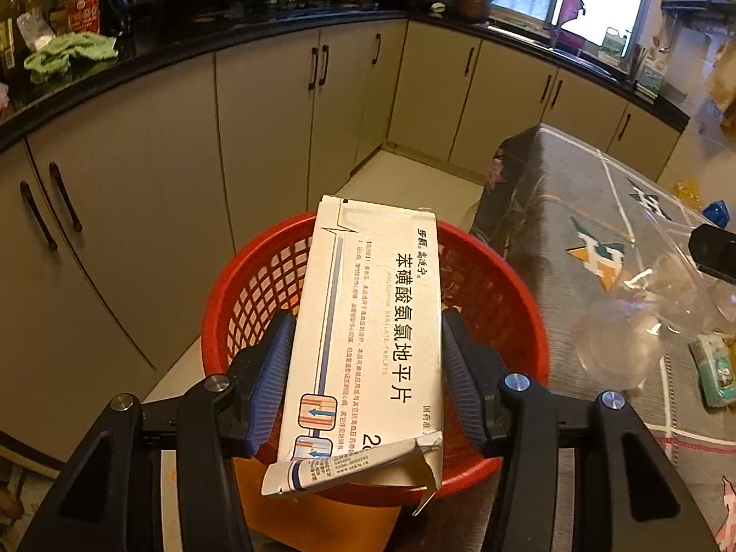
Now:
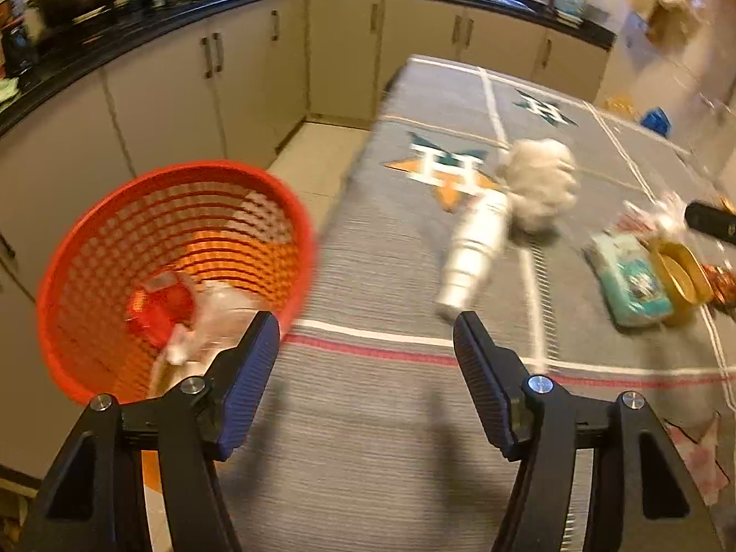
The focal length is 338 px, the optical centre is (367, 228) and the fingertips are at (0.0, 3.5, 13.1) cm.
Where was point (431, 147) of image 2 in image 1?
[589, 236]
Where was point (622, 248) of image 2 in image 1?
[714, 346]
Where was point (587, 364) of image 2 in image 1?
[690, 433]
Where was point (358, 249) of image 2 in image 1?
[566, 332]
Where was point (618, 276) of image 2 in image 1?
[712, 368]
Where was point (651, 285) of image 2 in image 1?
[729, 376]
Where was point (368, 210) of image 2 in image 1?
[565, 296]
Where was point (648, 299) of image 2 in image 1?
[726, 386]
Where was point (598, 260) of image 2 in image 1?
[701, 354]
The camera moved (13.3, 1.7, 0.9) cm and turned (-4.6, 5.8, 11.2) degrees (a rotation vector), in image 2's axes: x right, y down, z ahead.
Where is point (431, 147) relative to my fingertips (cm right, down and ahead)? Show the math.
In image 1: (589, 236)
Lens distortion: too large to triangulate
Depth ≈ 30.5 cm
Right of the camera ≈ 6.0 cm
Down from the camera ≈ -7.6 cm
Offset = (right, down, depth) - fingertips = (6.0, -7.6, 30.5) - (0.0, 3.5, 13.1) = (6.0, -11.1, 17.4) cm
Between the fingers? no
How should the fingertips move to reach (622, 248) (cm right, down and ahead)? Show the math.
In image 1: (714, 346)
Lens distortion: too large to triangulate
Depth ≈ 20.4 cm
Right of the camera ≈ 19.5 cm
Down from the camera ≈ 1.5 cm
Offset = (right, down, depth) - fingertips = (19.5, 1.5, 20.4) - (0.0, 3.5, 13.1) = (19.5, -2.0, 7.3) cm
Between the fingers? no
